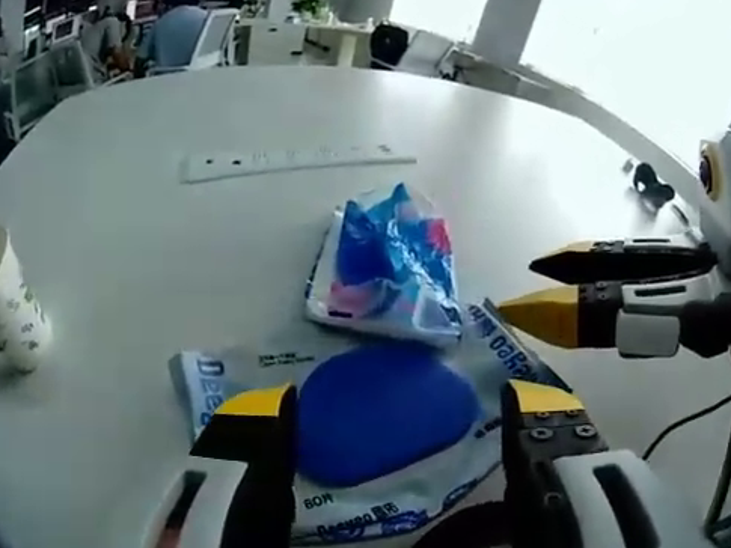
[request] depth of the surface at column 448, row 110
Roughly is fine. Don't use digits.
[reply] six hundred forty-two millimetres
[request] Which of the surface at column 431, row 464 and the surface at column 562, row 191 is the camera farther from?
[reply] the surface at column 562, row 191
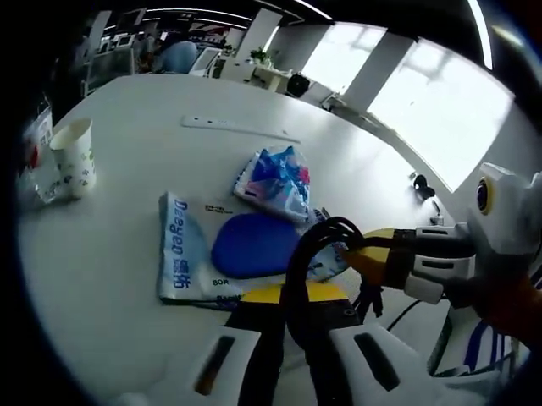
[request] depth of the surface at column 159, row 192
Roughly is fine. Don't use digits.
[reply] one hundred seventy-six millimetres
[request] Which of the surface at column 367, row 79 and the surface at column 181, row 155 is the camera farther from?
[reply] the surface at column 367, row 79
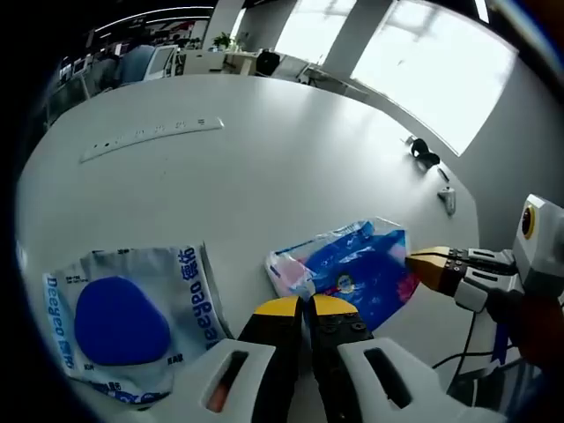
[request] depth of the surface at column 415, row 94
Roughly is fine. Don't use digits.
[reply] one thousand five hundred three millimetres
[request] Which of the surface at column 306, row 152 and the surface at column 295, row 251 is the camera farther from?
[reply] the surface at column 306, row 152
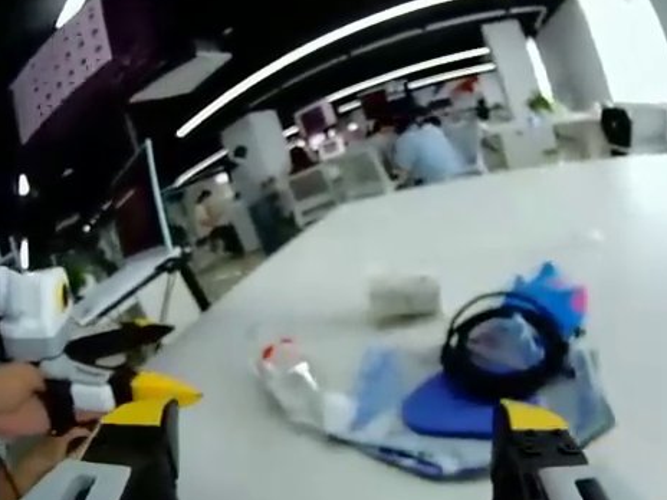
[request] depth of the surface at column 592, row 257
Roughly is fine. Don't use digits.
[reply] two hundred ninety-nine millimetres
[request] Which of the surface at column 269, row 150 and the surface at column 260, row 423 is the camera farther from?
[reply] the surface at column 269, row 150
